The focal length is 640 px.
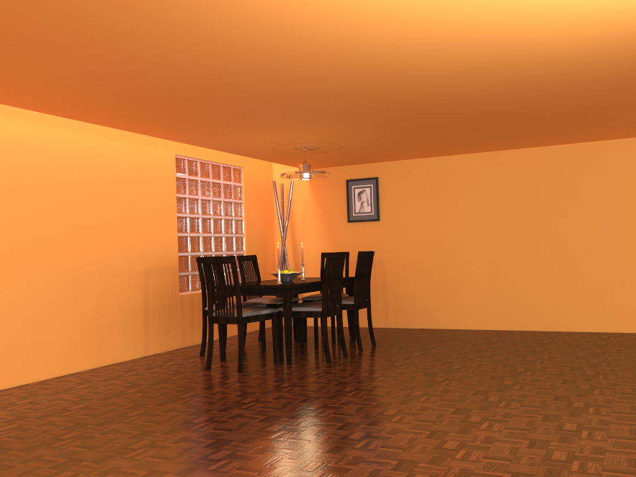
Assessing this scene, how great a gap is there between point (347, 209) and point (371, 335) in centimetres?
178

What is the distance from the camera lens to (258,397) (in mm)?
3601

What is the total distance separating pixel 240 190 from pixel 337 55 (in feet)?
12.5

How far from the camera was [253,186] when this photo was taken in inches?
270

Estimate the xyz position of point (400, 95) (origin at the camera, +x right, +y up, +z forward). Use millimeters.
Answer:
(486, 846, 3771)

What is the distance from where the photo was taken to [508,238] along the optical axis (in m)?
6.02

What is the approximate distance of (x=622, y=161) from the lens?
557 centimetres

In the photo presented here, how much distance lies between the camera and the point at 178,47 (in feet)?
9.21

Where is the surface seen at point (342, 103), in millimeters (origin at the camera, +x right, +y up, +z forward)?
(151, 831, 3933)

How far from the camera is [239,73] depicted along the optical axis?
10.6 ft

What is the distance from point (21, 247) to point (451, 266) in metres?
3.84

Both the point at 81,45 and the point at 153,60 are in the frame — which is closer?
the point at 81,45

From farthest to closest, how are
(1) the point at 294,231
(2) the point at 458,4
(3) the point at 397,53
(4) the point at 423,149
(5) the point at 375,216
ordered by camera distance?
(1) the point at 294,231, (5) the point at 375,216, (4) the point at 423,149, (3) the point at 397,53, (2) the point at 458,4

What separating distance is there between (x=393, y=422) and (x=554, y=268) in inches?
136

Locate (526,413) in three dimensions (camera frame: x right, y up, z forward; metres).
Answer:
(0.99, -0.84, 3.01)

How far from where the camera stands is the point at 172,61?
300 cm

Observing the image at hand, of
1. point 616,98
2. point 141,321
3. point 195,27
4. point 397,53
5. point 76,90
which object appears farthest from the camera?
point 141,321

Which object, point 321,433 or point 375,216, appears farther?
point 375,216

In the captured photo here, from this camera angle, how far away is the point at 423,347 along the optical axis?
203 inches

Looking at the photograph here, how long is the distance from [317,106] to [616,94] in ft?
6.09

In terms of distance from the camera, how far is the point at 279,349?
15.7 feet

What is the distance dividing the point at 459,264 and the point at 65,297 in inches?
141

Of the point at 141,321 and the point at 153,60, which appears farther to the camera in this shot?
the point at 141,321
